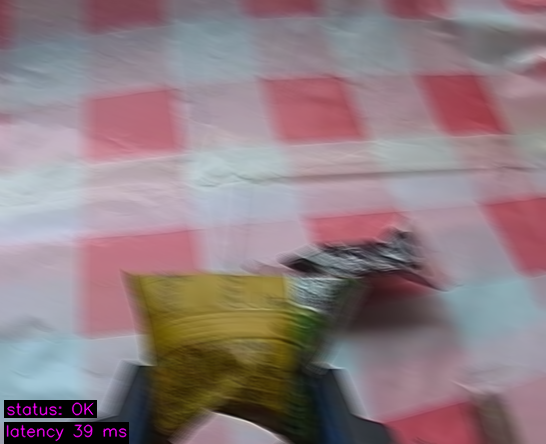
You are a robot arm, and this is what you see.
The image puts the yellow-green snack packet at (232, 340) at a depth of 10.3 centimetres.
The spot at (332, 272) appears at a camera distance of 20.1 centimetres.
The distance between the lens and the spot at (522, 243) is 26.0 centimetres.
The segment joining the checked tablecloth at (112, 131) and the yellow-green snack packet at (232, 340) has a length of 20.7 centimetres.
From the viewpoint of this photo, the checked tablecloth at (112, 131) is 27.5 centimetres away.
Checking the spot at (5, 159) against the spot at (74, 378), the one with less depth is the spot at (74, 378).
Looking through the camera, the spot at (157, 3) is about 31.7 centimetres away.
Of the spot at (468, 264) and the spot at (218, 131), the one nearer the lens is the spot at (468, 264).
